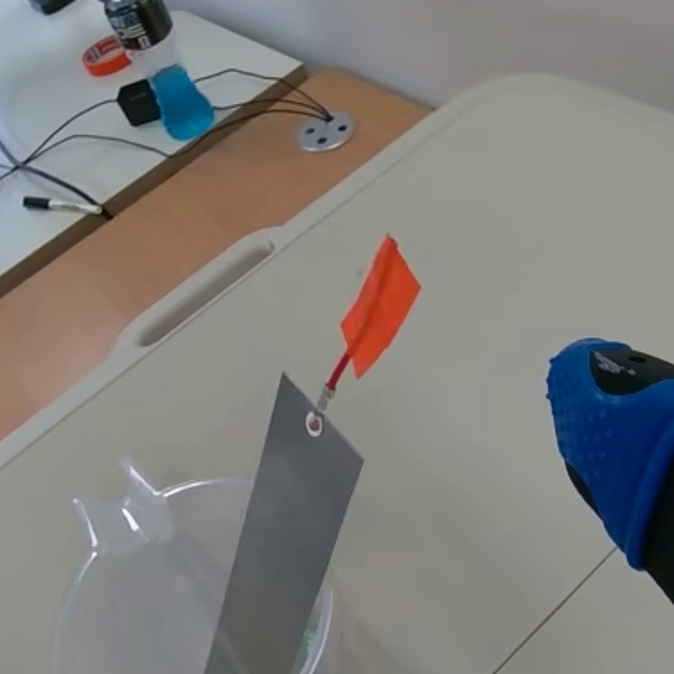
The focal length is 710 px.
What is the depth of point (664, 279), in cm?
35.5
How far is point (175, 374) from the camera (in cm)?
40.4
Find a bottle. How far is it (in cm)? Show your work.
Position in the image: (141, 18)
Opposite edges: (132, 59), (173, 38)
Size in pixels = sqrt((173 - 132)^2 + (59 - 38)^2) = 46 px
Actual size ≈ 5.8 cm
Depth = focal length * actual size / size in pixels = 710 * 5.8 / 46 = 89.5 cm
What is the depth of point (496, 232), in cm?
40.5
